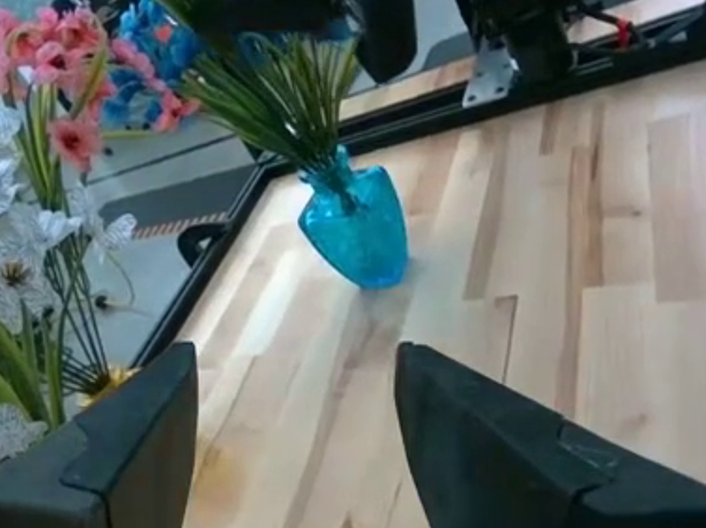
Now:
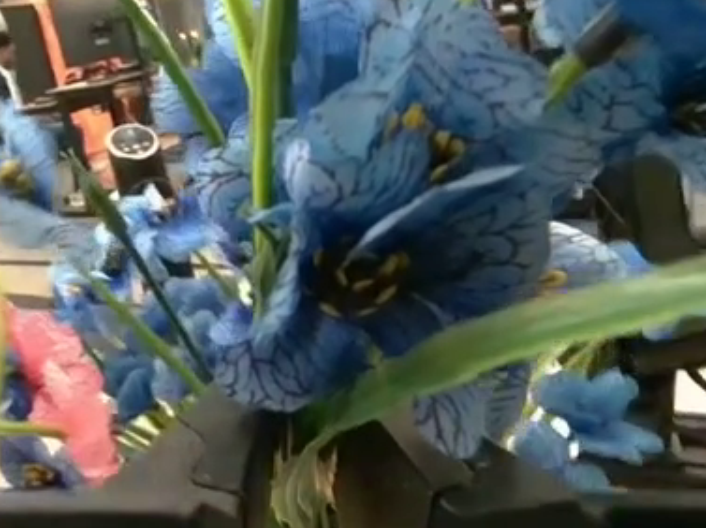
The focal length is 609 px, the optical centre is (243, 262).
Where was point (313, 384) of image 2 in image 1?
moved
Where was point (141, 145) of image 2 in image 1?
hidden
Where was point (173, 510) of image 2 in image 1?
on the gripper
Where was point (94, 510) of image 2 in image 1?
on the gripper
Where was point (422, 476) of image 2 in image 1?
on the gripper
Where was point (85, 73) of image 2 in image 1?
out of view
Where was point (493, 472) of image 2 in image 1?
on the gripper
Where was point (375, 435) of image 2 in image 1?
on the gripper
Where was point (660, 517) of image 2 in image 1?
on the gripper
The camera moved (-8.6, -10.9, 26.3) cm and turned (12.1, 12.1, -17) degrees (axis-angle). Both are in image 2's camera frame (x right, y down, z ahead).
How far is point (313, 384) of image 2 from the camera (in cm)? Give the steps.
Same point in image 1: it moved, so can't triangulate
Depth by eye: about 7.3 cm
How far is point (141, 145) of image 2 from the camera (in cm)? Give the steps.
Same point in image 1: hidden, so can't triangulate
Depth by eye: about 139.0 cm
